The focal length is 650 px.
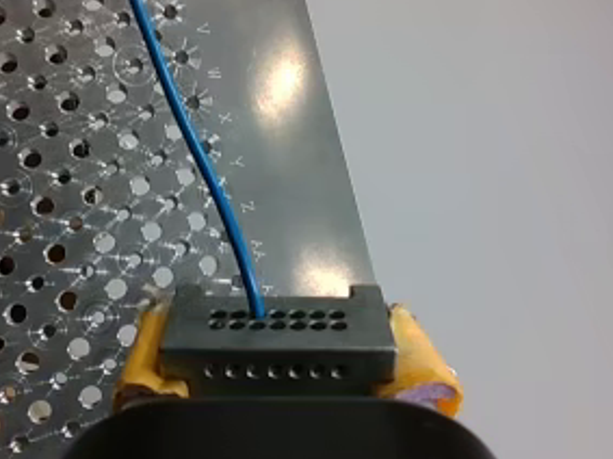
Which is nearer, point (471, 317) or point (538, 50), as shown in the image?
point (471, 317)

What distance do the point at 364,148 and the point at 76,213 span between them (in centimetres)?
13.7

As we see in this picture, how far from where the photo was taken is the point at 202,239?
27.7 cm

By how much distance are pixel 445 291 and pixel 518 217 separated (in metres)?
0.06

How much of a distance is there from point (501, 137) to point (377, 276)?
0.321 ft

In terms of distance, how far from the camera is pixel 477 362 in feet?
1.07

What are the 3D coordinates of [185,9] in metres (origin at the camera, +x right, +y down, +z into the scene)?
(-0.053, -0.096, 0.284)

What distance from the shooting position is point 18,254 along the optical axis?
257 millimetres

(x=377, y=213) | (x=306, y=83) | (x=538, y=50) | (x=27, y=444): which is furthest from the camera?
(x=538, y=50)

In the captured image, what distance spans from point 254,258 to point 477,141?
133 mm

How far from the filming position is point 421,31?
33.1 centimetres

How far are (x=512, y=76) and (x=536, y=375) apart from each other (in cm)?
15.2

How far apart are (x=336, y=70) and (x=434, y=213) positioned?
0.08 m

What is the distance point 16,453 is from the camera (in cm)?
25.0

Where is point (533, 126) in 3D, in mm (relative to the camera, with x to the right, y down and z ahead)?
(117, -53, 346)

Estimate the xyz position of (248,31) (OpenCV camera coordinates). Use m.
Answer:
(-0.026, -0.088, 0.290)

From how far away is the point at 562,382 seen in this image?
339 mm

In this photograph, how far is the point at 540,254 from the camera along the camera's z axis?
34.1 cm

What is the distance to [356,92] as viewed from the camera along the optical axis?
1.042 feet

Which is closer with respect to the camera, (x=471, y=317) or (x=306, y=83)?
(x=306, y=83)

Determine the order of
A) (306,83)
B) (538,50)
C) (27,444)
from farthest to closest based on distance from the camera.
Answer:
(538,50)
(306,83)
(27,444)

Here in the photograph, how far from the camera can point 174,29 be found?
0.28 m
